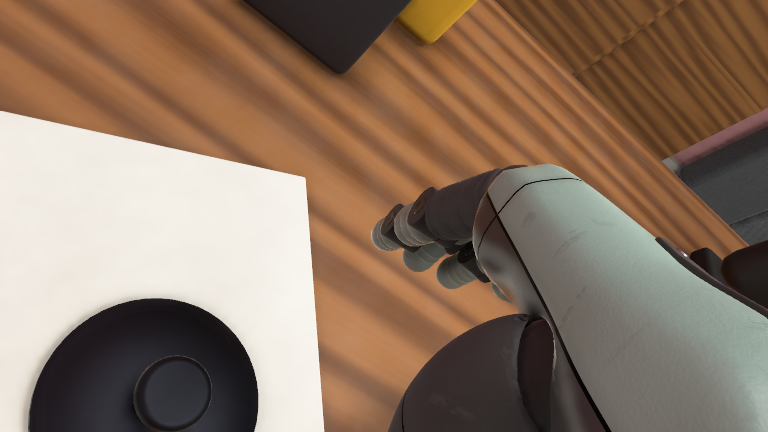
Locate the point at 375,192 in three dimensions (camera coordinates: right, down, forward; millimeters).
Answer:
(-7, -20, 458)

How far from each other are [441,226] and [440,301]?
0.954ft

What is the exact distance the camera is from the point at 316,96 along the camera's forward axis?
0.46 m

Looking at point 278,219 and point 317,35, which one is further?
point 317,35

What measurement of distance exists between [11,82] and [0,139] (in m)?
0.04

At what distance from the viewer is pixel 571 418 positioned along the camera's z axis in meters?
0.08

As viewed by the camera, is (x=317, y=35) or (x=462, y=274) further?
(x=317, y=35)

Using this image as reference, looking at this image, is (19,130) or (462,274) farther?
(19,130)

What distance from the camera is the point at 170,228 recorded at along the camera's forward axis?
0.33 metres

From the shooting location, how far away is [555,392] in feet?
0.28

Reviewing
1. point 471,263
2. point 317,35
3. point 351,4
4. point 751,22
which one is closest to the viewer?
point 471,263

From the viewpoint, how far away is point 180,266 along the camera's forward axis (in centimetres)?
32.7

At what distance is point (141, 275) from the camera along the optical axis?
311 millimetres

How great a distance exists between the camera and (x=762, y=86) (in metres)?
1.81

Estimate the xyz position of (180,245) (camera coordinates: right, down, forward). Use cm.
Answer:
(-12.6, 1.8, 33.3)

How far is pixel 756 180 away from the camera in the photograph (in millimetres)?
2653

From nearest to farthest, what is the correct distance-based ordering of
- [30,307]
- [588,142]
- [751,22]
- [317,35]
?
[30,307]
[317,35]
[588,142]
[751,22]

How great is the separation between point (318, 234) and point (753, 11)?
1831 mm

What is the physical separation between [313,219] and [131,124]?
0.14m

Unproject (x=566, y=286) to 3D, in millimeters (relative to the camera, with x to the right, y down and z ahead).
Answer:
(32, 13, 96)

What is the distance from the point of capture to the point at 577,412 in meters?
0.08

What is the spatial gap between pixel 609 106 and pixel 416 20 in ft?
5.49

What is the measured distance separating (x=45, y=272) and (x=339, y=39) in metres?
0.28
